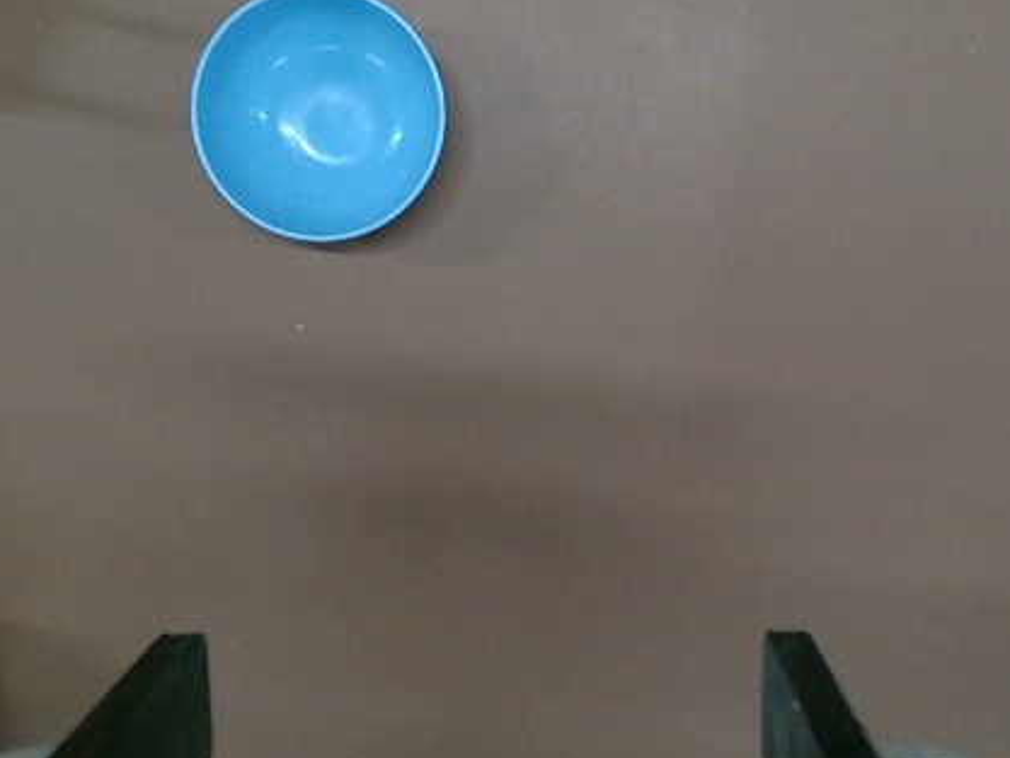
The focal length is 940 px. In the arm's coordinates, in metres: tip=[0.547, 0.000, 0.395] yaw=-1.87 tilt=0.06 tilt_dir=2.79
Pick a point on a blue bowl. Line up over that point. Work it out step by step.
Blue bowl: at (316, 98)
Spot straight below the gripper: (533, 301)
Error right in the picture: about -0.121 m
Error up in the picture: about 0.121 m
Picture right, in the arm's axes = (cos(yaw), sin(yaw)) = (cos(-1.87), sin(-1.87)) = (-0.295, -0.956)
Picture up, in the arm's axes = (-sin(yaw), cos(yaw)) = (0.956, -0.295)
Move = error right * picture right + error up * picture up = -0.121 * (-0.295, -0.956) + 0.121 * (0.956, -0.295) = (0.151, 0.080) m
Goal = tip + move = (0.547, 0.000) + (0.151, 0.080) = (0.698, 0.080) m
Length of the move = sqrt(0.151^2 + 0.080^2) = 0.171 m
Lined up already (within 0.02 m)? 0.171 >= 0.02, so no
